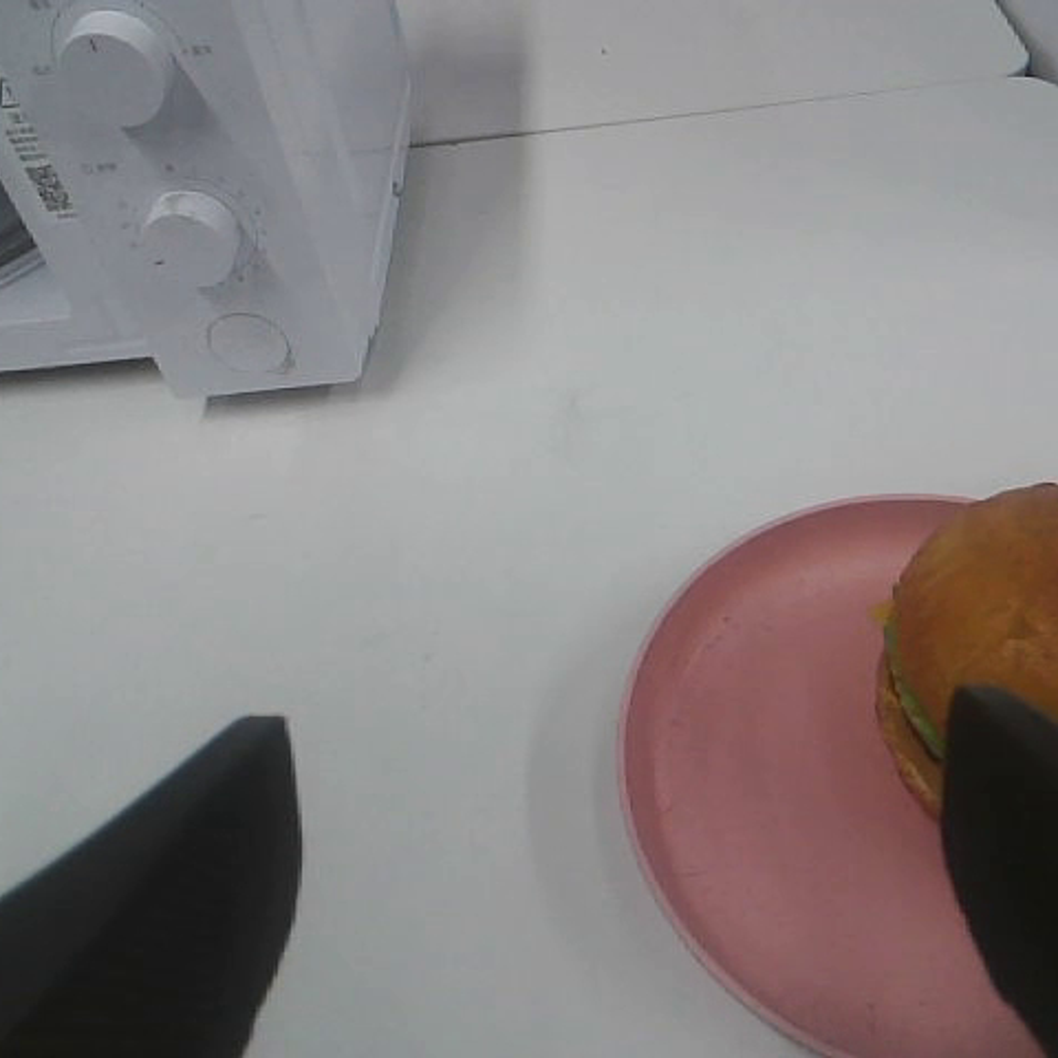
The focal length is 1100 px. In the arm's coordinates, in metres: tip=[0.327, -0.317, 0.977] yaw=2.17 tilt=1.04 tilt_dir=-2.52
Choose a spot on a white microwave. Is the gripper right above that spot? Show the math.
White microwave: at (139, 177)
Where the gripper would land: below the image
Error right in the image ~ -0.190 m
Error up in the image ~ 0.337 m
Image right, in the arm's axes = (cos(yaw), sin(yaw)) = (cos(2.17), sin(2.17)) = (-0.564, 0.826)
Image up, in the arm's axes = (-sin(yaw), cos(yaw)) = (-0.826, -0.564)
Move = error right * image right + error up * image up = -0.190 * (-0.564, 0.826) + 0.337 * (-0.826, -0.564) = (-0.171, -0.347) m
New position = tip + move = (0.327, -0.317) + (-0.171, -0.347) = (0.156, -0.664) m
Distance to move = sqrt((-0.171)**2 + (-0.347)**2) = 0.387 m
Lined up (within 0.02 m)? 0.387 >= 0.02, so no
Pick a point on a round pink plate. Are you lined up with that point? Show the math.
Round pink plate: at (790, 858)
Where the gripper would land: below the image
Error right in the image ~ 0.051 m
Error up in the image ~ 0.087 m
Image right, in the arm's axes = (cos(yaw), sin(yaw)) = (cos(2.17), sin(2.17)) = (-0.564, 0.826)
Image up, in the arm's axes = (-sin(yaw), cos(yaw)) = (-0.826, -0.564)
Move = error right * image right + error up * image up = 0.051 * (-0.564, 0.826) + 0.087 * (-0.826, -0.564) = (-0.101, -0.007) m
New position = tip + move = (0.327, -0.317) + (-0.101, -0.007) = (0.226, -0.324) m
Distance to move = sqrt((-0.101)**2 + (-0.007)**2) = 0.101 m
Lined up (within 0.02 m)? 0.101 >= 0.02, so no
